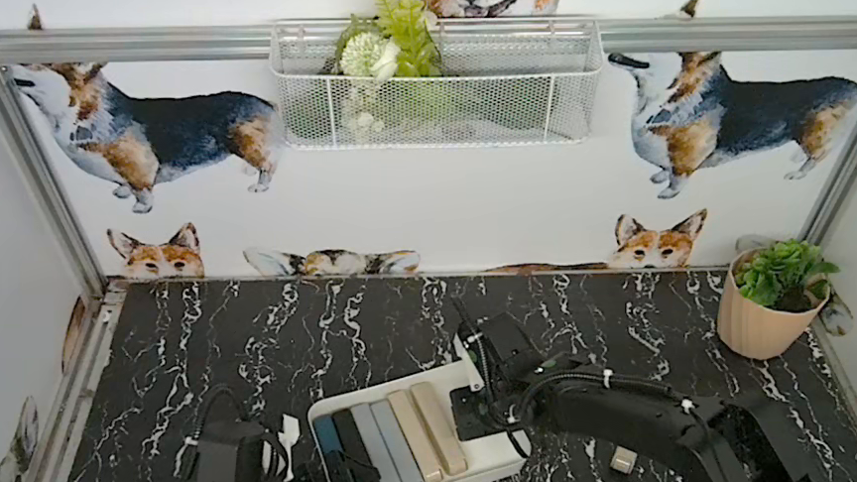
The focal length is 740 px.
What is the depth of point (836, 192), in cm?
113.3
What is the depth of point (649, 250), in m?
1.262
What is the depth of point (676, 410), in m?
0.624
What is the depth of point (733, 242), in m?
1.252
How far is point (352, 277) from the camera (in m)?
1.275
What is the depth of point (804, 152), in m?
1.120
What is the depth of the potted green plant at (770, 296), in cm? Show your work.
True size ≈ 18.5 cm
Endpoints: (735, 352), (805, 240)
Size in pixels = √((805 - 735)² + (352 - 240)²) = 132 px
Depth = focal length × true size / size in pixels = 740 × 18.5 / 132 = 103.7 cm
